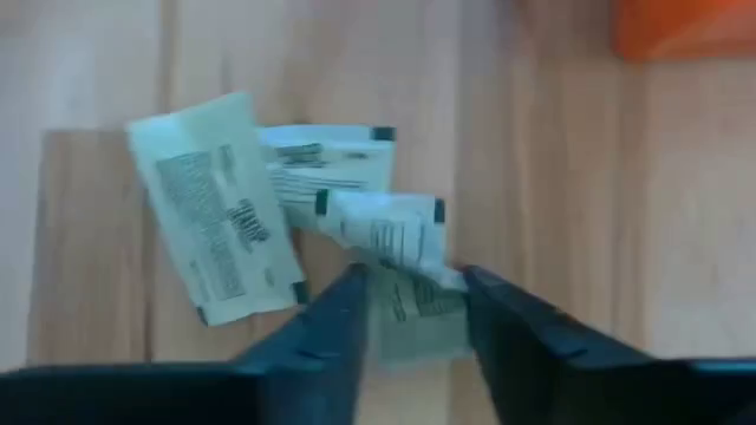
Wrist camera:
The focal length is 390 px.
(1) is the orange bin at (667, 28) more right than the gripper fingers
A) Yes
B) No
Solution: A
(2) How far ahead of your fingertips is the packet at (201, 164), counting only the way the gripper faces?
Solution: 0.6 centimeters
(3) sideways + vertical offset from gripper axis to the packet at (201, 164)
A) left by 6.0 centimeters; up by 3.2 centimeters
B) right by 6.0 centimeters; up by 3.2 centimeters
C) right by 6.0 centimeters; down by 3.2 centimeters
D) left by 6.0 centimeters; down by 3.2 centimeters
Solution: A
